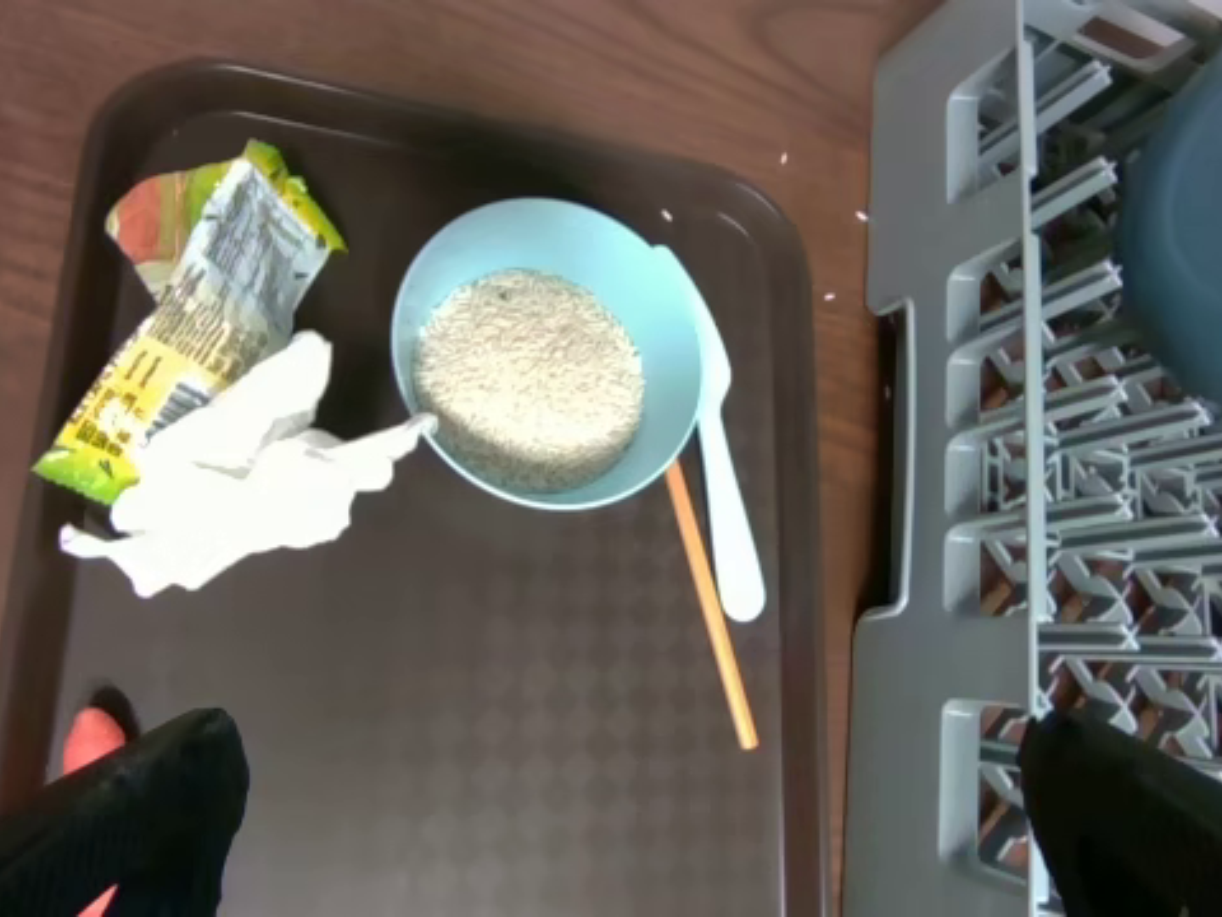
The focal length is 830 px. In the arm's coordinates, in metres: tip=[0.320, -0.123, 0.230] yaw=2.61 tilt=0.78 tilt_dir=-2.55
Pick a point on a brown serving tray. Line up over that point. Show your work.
Brown serving tray: at (456, 661)
Where the gripper would land: (390, 682)
Error right in the picture ≈ 0.025 m
Error up in the picture ≈ 0.008 m
Picture right, in the arm's axes = (cos(yaw), sin(yaw)) = (cos(2.61), sin(2.61)) = (-0.862, 0.507)
Picture up, in the arm's axes = (-sin(yaw), cos(yaw)) = (-0.507, -0.862)
Move = error right × picture right + error up × picture up = 0.025 × (-0.862, 0.507) + 0.008 × (-0.507, -0.862) = (-0.026, 0.006) m
Target = tip + move = (0.320, -0.123) + (-0.026, 0.006) = (0.294, -0.117) m
Length of the move = √((-0.026)² + 0.006²) = 0.027 m
Lined up already (within 0.02 m)? 0.027 ≥ 0.02, so no
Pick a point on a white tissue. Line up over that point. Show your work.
White tissue: at (245, 487)
Where the gripper would land: (390, 682)
Error right in the picture ≈ -0.054 m
Error up in the picture ≈ 0.063 m
Picture right, in the arm's axes = (cos(yaw), sin(yaw)) = (cos(2.61), sin(2.61)) = (-0.862, 0.507)
Picture up, in the arm's axes = (-sin(yaw), cos(yaw)) = (-0.507, -0.862)
Move = error right × picture right + error up × picture up = -0.054 × (-0.862, 0.507) + 0.063 × (-0.507, -0.862) = (0.015, -0.082) m
Target = tip + move = (0.320, -0.123) + (0.015, -0.082) = (0.335, -0.205) m
Length of the move = √(0.015² + (-0.082)²) = 0.083 m
Lined up already (within 0.02 m)? 0.083 ≥ 0.02, so no
